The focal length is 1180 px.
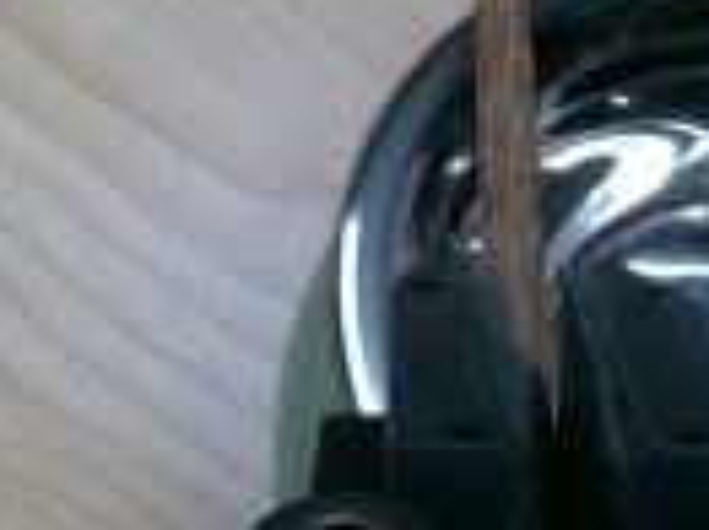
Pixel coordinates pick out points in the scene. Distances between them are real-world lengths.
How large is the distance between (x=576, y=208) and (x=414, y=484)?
0.371 ft

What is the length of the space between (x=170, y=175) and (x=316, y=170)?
0.03 meters

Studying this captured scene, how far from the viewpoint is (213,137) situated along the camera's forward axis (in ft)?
0.72

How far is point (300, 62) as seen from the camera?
9.07 inches

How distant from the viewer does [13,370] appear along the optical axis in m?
0.19

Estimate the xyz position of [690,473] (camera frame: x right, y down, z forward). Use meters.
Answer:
(0.022, 0.013, 0.074)

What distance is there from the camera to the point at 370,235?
0.484ft

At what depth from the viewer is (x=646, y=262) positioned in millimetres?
187

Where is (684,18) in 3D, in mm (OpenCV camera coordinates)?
(51, -38, 180)

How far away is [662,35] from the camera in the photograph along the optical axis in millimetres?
181

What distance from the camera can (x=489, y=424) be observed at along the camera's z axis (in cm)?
8.0

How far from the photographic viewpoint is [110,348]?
194mm

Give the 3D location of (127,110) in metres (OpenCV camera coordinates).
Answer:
(-0.041, -0.028, 0.221)

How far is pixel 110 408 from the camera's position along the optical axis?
0.19 meters

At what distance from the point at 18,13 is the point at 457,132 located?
111 mm
